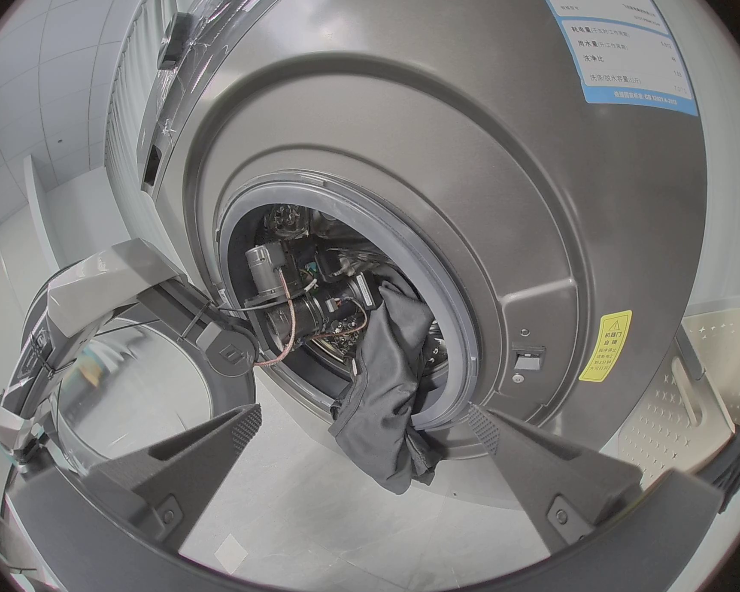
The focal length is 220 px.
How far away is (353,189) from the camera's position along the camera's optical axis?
0.401 feet

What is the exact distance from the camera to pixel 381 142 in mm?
101

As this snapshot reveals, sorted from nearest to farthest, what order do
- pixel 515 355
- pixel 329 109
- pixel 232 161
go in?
pixel 329 109
pixel 515 355
pixel 232 161

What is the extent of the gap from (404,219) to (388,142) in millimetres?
42

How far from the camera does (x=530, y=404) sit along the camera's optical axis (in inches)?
5.67

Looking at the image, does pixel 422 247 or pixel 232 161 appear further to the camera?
pixel 232 161

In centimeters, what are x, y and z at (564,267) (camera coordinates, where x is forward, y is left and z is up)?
(8.9, -9.6, 1.4)

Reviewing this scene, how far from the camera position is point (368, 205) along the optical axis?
0.404 ft

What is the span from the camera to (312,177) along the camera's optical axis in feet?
0.42

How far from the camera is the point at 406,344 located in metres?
0.24

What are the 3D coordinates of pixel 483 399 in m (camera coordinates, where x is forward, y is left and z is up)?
(0.168, -0.097, -0.088)

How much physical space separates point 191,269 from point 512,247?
0.45m

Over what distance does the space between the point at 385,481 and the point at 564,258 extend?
1.023 feet

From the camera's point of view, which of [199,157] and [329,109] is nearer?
[329,109]

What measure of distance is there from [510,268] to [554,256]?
2.3 centimetres

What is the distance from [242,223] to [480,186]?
217 mm

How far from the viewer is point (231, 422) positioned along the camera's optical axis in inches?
2.88

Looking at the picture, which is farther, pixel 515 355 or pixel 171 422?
pixel 171 422

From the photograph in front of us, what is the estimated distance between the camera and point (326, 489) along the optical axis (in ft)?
1.52

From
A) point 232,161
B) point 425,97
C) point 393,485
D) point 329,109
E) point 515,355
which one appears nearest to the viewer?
point 425,97

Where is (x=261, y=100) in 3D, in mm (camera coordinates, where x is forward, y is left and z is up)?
(108, 71, 132)

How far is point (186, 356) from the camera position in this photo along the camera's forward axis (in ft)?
0.93

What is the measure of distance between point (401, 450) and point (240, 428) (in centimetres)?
23.2
